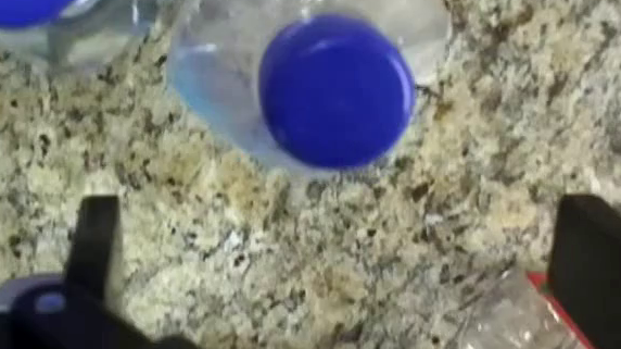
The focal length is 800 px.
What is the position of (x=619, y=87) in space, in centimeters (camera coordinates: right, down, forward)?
(12.8, -3.7, 35.8)

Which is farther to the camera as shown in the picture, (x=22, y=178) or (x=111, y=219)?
(x=22, y=178)

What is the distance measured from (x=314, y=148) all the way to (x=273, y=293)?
0.734 feet

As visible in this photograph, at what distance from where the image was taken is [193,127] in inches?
13.39

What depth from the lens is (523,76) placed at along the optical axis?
0.35 m

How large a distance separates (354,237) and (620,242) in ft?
0.74

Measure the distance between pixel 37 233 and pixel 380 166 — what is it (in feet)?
0.51

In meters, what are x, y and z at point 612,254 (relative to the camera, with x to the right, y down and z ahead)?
(0.051, 0.014, 0.146)

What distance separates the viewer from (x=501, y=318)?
1.285 feet

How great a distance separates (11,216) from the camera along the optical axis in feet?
1.13

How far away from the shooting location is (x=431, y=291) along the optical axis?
38.3 centimetres

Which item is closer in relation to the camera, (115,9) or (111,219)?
(111,219)

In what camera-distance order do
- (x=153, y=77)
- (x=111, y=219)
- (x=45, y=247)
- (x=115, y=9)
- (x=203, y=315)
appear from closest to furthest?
(x=111, y=219)
(x=115, y=9)
(x=153, y=77)
(x=45, y=247)
(x=203, y=315)

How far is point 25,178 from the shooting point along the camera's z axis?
339 millimetres

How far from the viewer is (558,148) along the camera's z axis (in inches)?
14.34

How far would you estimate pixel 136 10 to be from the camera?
0.18m

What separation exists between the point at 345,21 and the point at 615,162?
0.25 m

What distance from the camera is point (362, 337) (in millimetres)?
388

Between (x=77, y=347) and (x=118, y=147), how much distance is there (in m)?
0.25

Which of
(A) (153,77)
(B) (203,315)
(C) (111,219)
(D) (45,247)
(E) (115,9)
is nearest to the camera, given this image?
(C) (111,219)

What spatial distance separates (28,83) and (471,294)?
0.732 feet

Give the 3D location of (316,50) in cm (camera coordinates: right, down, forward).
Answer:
(0.1, -2.3, 15.2)
